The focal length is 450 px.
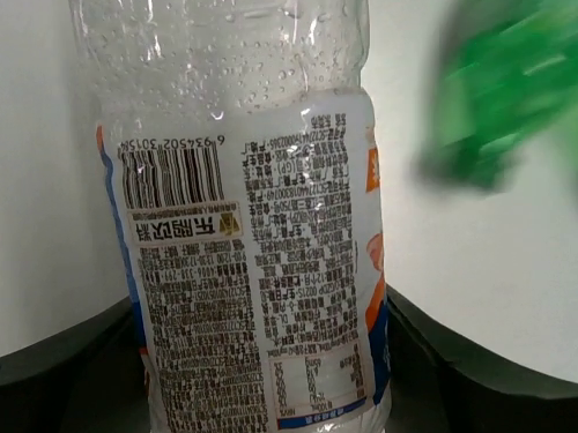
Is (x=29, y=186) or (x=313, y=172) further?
(x=29, y=186)

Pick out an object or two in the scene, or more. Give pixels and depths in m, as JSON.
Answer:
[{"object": "bottle", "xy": [257, 303], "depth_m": 0.092}]

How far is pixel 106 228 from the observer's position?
0.235 meters

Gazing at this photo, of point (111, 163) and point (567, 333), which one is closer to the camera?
point (111, 163)

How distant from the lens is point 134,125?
0.089 m

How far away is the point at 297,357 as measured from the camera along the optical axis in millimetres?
93

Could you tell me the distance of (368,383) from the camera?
0.099 meters

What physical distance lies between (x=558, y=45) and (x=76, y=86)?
22.6cm

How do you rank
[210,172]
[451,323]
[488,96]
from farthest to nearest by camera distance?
[451,323]
[488,96]
[210,172]

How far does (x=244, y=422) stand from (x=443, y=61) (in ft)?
0.734

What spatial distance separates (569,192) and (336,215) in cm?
23.3

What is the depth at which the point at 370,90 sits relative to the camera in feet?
0.812

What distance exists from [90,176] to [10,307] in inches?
3.17

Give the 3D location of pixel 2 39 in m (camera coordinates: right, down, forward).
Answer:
(-0.139, -0.086, 0.224)

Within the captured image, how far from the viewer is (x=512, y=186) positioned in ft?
0.857

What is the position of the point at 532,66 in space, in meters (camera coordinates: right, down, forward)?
(0.109, -0.067, 0.204)

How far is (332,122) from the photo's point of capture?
0.091 metres

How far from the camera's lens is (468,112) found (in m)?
0.230
